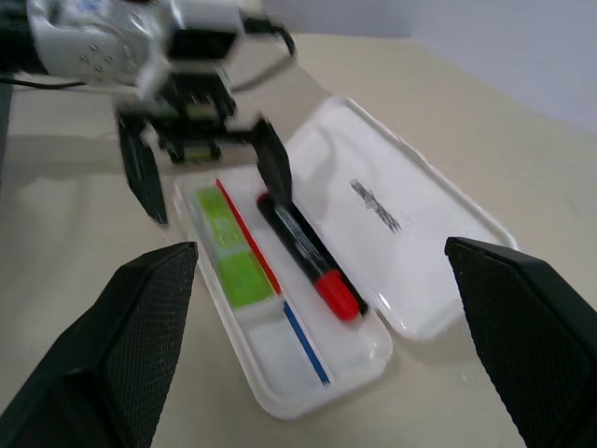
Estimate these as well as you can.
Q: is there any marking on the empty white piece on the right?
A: yeah, it has a small patch of dark printing near its middle.
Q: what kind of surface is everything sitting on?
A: a plain beige tabletop
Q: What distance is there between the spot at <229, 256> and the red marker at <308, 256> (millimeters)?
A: 54mm.
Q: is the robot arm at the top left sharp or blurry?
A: blurry
